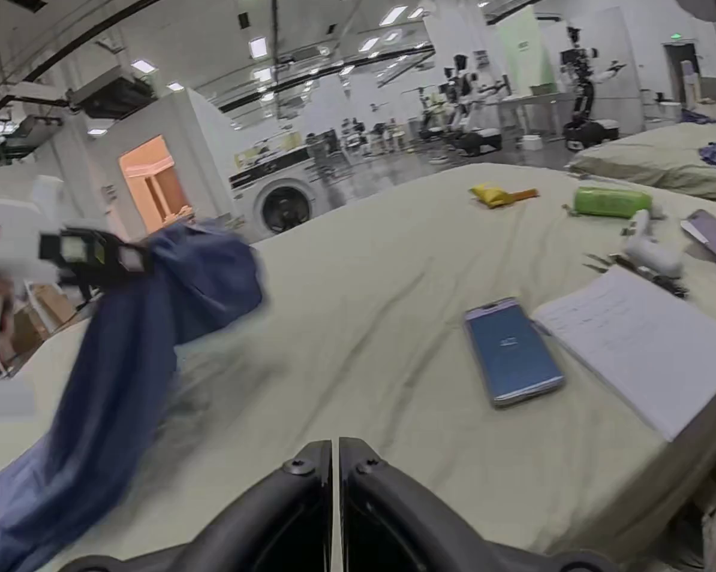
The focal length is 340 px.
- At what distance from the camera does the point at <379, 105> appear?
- Estimated at 741.9 cm.
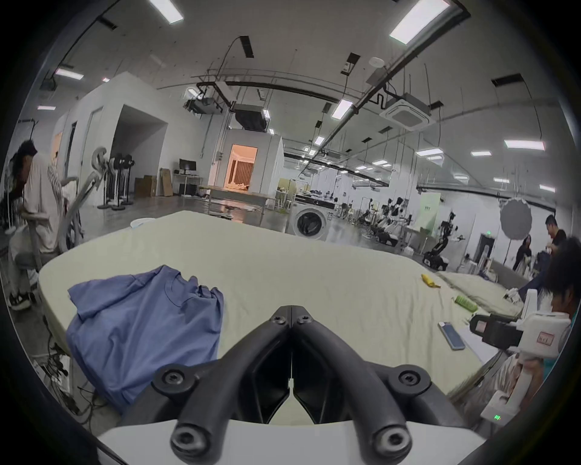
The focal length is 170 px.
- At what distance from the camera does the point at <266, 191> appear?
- Estimated at 703.8 cm.
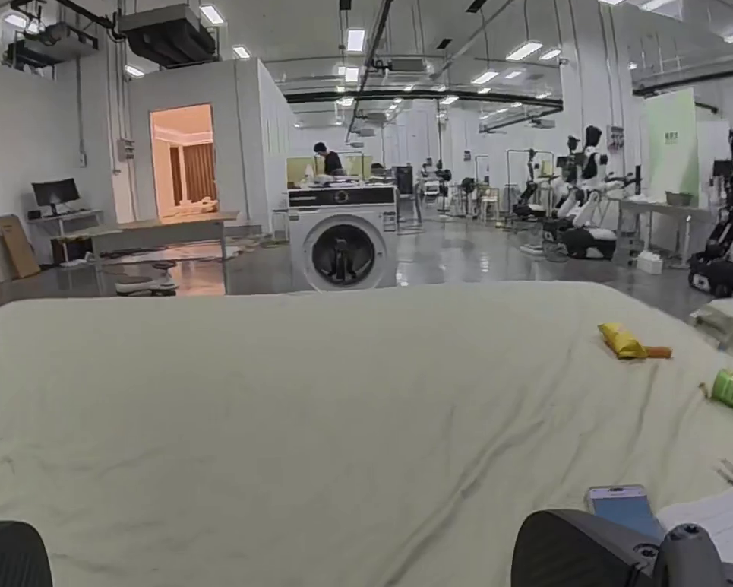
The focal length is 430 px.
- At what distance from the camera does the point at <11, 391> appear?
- Estimated at 57.8 cm.
